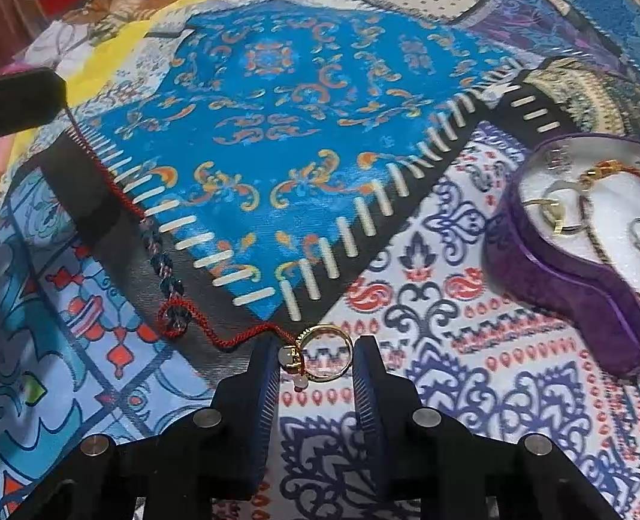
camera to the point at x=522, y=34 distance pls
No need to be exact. The point at x=522, y=34 appears at a camera distance of 31 cm.
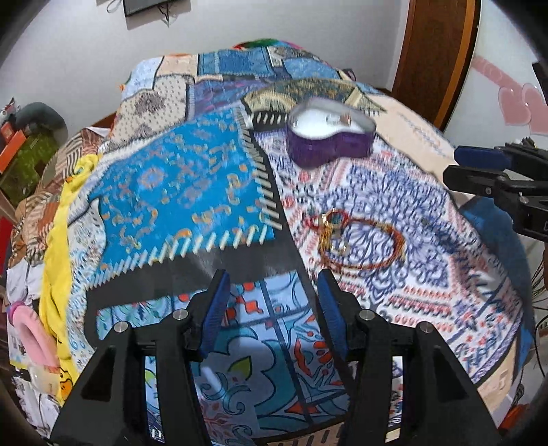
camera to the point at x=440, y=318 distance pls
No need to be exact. The point at x=440, y=318 appears at a camera distance of 10 cm.
